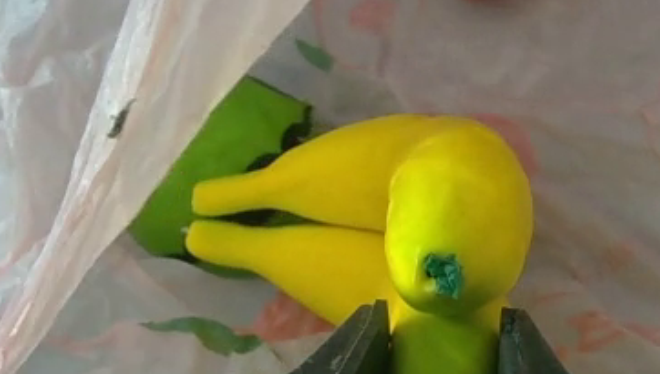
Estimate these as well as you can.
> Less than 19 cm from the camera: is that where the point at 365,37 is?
No.
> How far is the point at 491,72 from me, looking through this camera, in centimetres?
From where the picture was taken, the point at 491,72 is about 30.2 cm away.
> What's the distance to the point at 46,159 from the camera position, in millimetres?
The point at 46,159 appears at a camera distance of 207 mm.
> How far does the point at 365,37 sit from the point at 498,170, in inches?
Going straight from the point at 498,170 to the point at 365,37 covers 9.0 in.
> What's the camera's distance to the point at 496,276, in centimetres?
The distance from the camera to the point at 496,276 is 12.6 cm.
